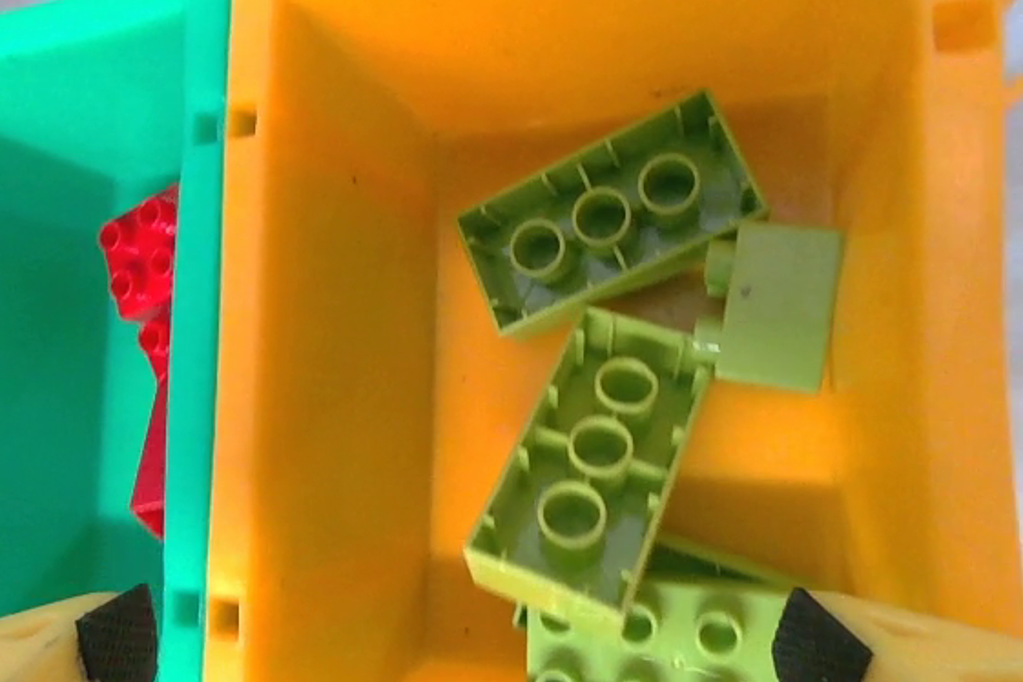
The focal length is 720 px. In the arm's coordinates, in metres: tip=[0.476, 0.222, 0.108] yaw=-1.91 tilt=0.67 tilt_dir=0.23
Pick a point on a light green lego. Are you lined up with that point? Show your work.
Light green lego: at (775, 276)
Where the gripper would land if it went straight down: (556, 568)
Gap right in the image: about 0.041 m
Gap up in the image: about 0.056 m
Image right, in the arm's axes = (cos(yaw), sin(yaw)) = (cos(-1.91), sin(-1.91)) = (-0.333, -0.943)
Image up, in the arm's axes = (-sin(yaw), cos(yaw)) = (0.943, -0.333)
Move = gap right * image right + gap up * image up = 0.041 * (-0.333, -0.943) + 0.056 * (0.943, -0.333) = (0.039, -0.057) m
Goal = tip + move = (0.476, 0.222) + (0.039, -0.057) = (0.515, 0.165) m
Length of the move = sqrt(0.039^2 + (-0.057)^2) = 0.069 m
Lined up (within 0.02 m)? 0.069 >= 0.02, so no
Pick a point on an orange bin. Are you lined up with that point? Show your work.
Orange bin: at (423, 57)
Where the gripper would land if it went straight down: (556, 568)
Gap right in the image: about -0.028 m
Gap up in the image: about 0.108 m
Image right, in the arm's axes = (cos(yaw), sin(yaw)) = (cos(-1.91), sin(-1.91)) = (-0.333, -0.943)
Image up, in the arm's axes = (-sin(yaw), cos(yaw)) = (0.943, -0.333)
Move = gap right * image right + gap up * image up = -0.028 * (-0.333, -0.943) + 0.108 * (0.943, -0.333) = (0.111, -0.010) m
Goal = tip + move = (0.476, 0.222) + (0.111, -0.010) = (0.587, 0.212) m
Length of the move = sqrt(0.111^2 + (-0.010)^2) = 0.111 m
Lined up (within 0.02 m)? 0.111 >= 0.02, so no
